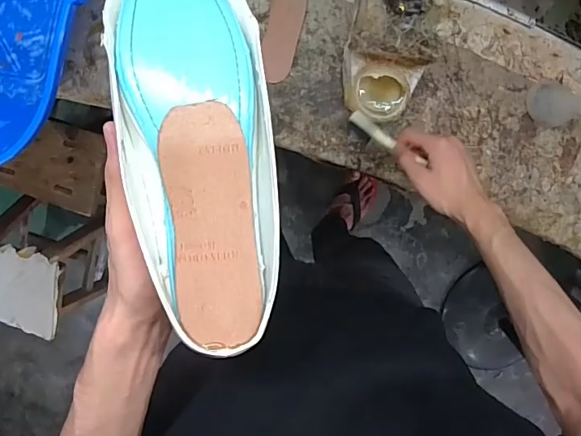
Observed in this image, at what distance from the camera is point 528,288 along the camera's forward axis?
1.490 ft

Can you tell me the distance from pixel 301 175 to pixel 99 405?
113.0 centimetres

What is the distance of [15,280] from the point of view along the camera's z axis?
1.044 m

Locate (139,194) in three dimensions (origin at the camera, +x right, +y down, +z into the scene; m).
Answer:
(-0.085, -0.014, 0.274)

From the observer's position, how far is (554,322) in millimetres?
423

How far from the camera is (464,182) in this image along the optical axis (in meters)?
0.546

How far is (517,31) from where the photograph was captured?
651 mm

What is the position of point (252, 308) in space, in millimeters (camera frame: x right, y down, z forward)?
(-23, 53, 289)

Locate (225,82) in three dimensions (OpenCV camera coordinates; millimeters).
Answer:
(-37, -77, 274)

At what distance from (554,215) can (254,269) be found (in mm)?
612

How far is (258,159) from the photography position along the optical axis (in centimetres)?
28.2

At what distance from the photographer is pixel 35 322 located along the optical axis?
107.6 cm

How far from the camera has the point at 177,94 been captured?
268mm

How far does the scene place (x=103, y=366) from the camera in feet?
1.029

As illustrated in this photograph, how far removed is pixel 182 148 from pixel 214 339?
11.2 cm
